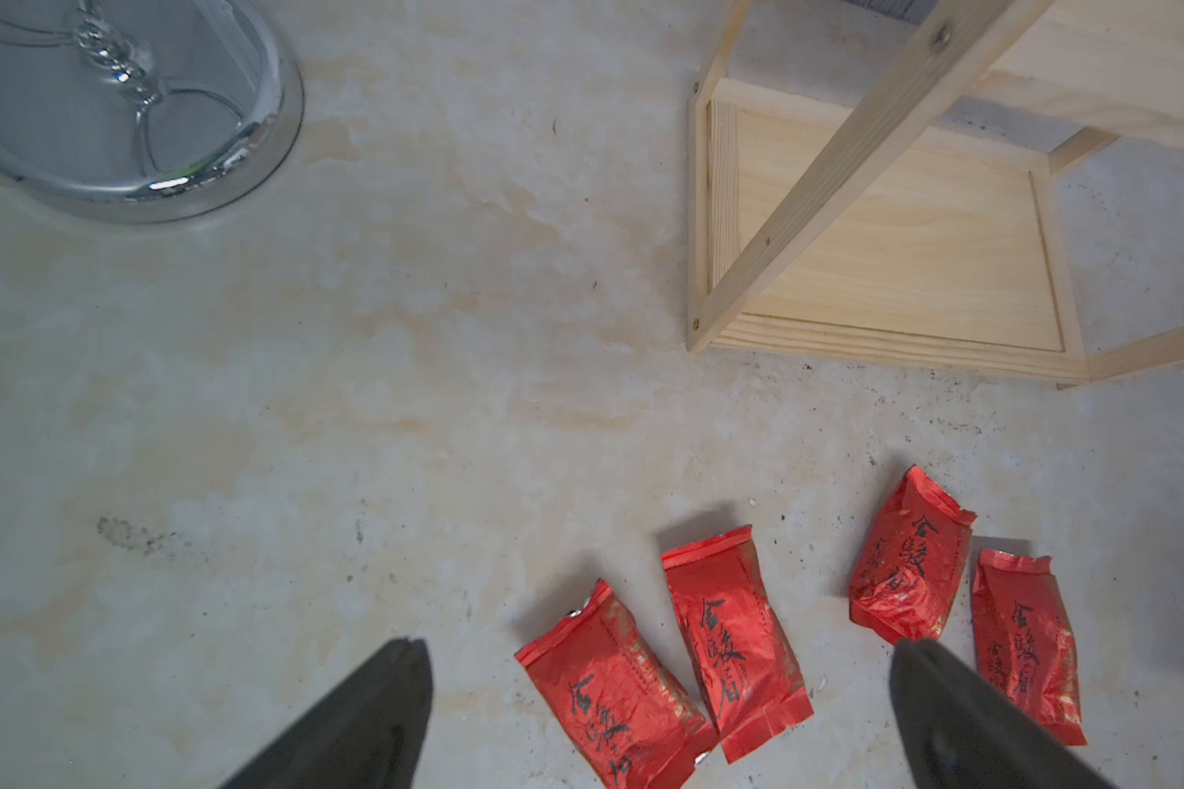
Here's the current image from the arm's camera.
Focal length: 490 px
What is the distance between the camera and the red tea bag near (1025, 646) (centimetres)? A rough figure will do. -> 29cm
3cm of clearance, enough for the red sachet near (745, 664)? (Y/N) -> N
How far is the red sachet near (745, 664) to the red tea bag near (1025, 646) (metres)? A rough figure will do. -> 0.18m
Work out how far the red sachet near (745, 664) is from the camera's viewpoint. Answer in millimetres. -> 258mm
